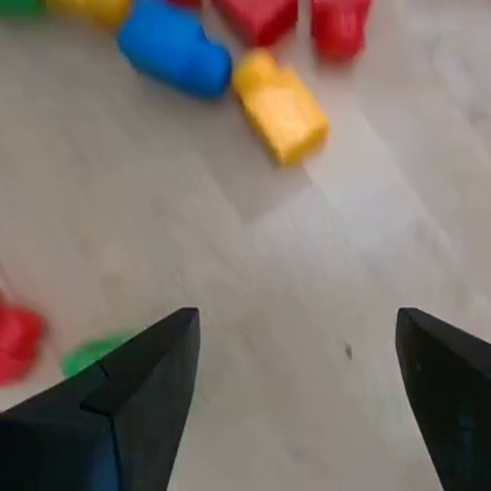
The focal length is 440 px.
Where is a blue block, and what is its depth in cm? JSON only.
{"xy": [169, 52], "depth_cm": 23.4}
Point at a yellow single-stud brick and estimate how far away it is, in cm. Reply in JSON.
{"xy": [283, 108], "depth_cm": 22.8}
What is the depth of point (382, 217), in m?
0.253
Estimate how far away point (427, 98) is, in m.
0.253
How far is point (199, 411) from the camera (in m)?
0.256
